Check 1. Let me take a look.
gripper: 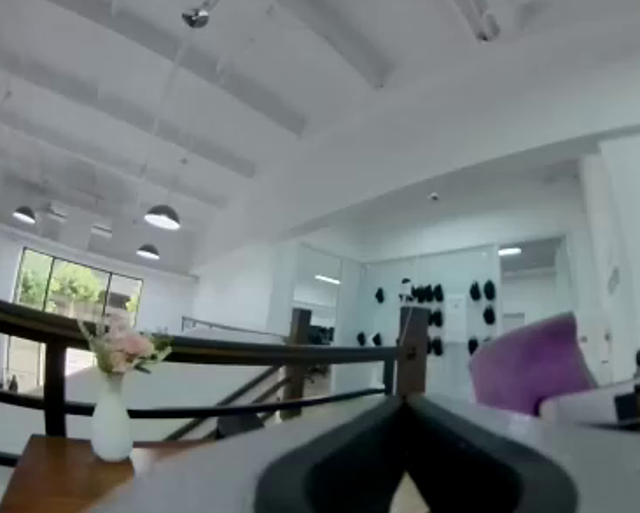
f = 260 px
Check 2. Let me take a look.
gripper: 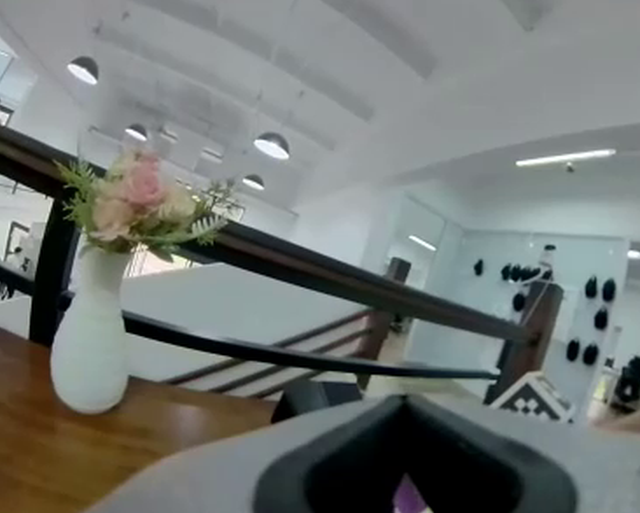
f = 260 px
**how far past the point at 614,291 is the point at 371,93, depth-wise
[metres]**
1.83m.

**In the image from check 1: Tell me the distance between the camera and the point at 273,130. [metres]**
4.04m.

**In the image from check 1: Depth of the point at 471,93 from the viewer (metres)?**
1.79m.

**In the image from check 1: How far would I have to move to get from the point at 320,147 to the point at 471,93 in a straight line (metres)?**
2.01m.

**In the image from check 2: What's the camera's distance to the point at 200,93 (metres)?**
4.82m.

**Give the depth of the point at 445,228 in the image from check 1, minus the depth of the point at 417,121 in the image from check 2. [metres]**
1.19m.

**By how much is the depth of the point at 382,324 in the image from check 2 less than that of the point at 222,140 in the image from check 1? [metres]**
1.95m.

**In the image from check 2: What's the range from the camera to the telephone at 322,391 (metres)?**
0.42m.

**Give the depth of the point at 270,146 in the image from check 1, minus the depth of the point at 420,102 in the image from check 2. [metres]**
1.39m.

